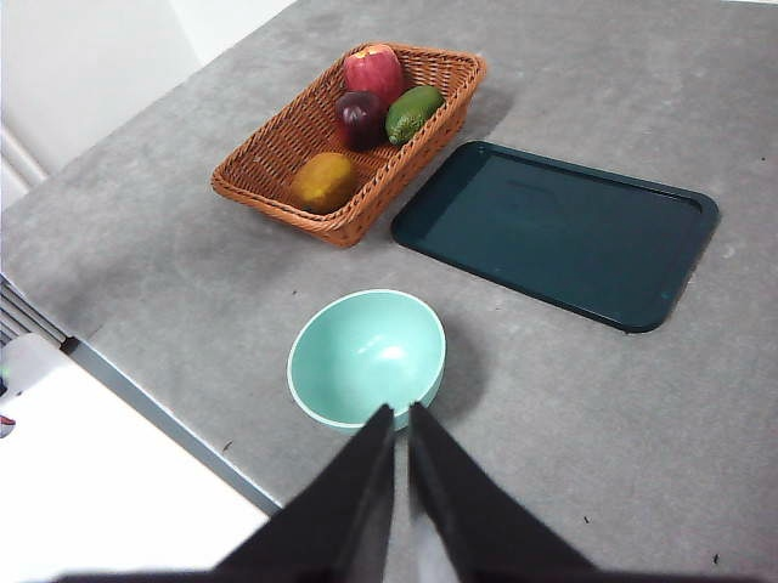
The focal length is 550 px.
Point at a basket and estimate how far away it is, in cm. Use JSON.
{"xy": [255, 176], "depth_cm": 61.2}
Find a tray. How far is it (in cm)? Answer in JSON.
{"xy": [598, 243], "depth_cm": 48.4}
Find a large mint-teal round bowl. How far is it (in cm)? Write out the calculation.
Pixel: (371, 351)
Endpoints: (287, 368), (443, 353)
Apparent size = √((443 - 287)² + (368 - 353)²) = 157 px
Real size ≈ 11.9 cm
Distance from the camera = focal length · real size / apparent size = 550 · 11.9 / 157 = 41.7 cm
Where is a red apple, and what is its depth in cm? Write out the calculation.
Pixel: (371, 69)
Endpoints: (349, 90), (400, 66)
Apparent size = √((400 - 349)² + (90 - 66)²) = 56 px
Real size ≈ 6.4 cm
Distance from the camera = focal length · real size / apparent size = 550 · 6.4 / 56 = 62.9 cm
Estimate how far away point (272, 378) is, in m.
0.47
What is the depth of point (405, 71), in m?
0.67
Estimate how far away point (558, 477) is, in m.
0.37
